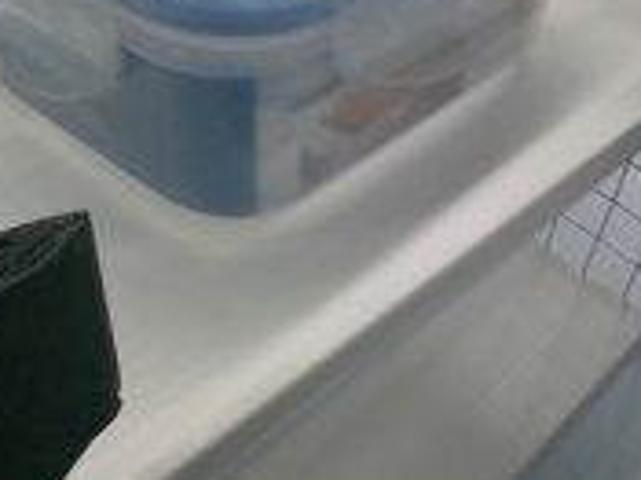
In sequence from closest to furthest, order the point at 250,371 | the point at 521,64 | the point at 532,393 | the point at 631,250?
the point at 250,371 → the point at 521,64 → the point at 532,393 → the point at 631,250

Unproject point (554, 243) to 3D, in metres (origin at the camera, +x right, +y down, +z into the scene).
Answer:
(0.135, 0.002, 0.444)

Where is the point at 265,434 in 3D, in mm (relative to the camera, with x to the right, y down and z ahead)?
(-8, 31, 130)

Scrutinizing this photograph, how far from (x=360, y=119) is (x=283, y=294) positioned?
0.137ft

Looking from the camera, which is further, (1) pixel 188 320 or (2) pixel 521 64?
(2) pixel 521 64

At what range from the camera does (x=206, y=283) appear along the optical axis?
0.146 m

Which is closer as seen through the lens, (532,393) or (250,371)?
(250,371)

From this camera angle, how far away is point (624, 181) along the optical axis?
486 mm

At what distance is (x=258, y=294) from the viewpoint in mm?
143

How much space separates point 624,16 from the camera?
22.4 centimetres

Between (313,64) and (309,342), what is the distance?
0.160ft

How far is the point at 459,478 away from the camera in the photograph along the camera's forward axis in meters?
0.321

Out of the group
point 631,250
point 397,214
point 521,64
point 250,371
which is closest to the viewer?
point 250,371

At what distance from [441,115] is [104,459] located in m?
0.106

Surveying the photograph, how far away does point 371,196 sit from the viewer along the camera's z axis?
0.162 m

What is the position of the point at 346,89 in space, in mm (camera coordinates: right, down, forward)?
(5, -29, 154)

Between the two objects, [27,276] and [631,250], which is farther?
[631,250]

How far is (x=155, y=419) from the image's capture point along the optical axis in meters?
0.123

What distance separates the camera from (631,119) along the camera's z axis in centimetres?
18.5

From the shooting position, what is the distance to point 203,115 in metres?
0.145

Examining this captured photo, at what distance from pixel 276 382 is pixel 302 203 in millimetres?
45

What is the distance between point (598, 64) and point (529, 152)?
1.89 inches

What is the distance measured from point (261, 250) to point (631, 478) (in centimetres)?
26.3
